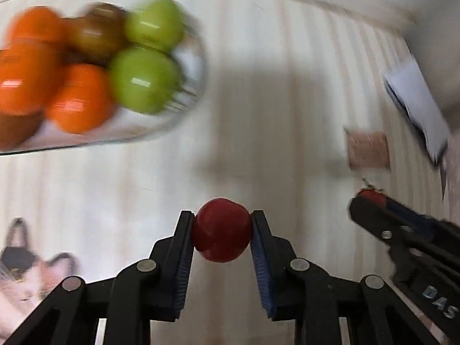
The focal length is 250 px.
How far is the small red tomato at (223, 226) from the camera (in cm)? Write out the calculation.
Real span ≈ 3.0 cm
Endpoints: (212, 261), (232, 201)
Span in pixels = √((232 − 212)² + (261 − 201)²) = 63 px
Distance = focal length × real span / span in pixels = 250 × 3.0 / 63 = 11.9 cm
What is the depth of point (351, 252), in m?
0.243
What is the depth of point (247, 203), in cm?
23.6
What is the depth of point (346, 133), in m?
0.276
